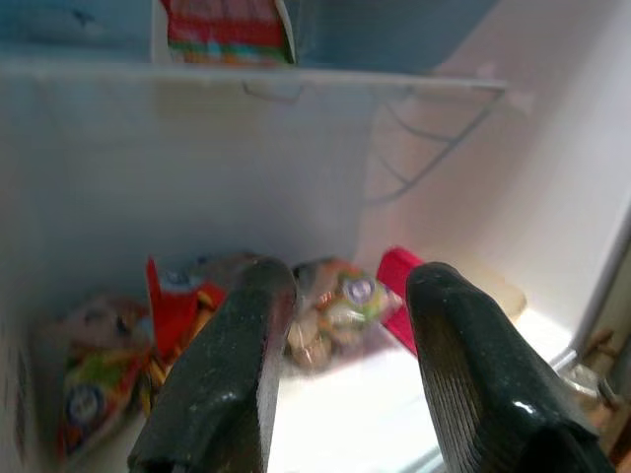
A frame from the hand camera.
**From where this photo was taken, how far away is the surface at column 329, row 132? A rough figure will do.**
360 mm

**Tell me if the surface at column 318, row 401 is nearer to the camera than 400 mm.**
Yes

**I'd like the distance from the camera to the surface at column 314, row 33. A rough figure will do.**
460 mm

